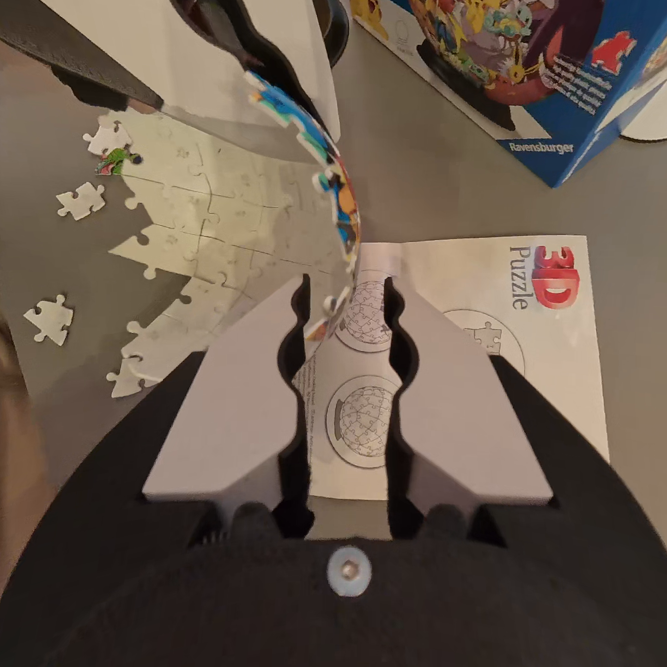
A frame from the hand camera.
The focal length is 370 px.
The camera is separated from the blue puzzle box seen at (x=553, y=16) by 13.9 cm.
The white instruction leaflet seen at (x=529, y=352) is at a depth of 20.4 cm.
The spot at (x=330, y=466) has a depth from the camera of 21.9 cm.
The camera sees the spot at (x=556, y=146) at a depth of 18.6 cm.
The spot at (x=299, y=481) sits 7.8 cm from the camera.
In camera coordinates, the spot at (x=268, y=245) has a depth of 18.3 cm.
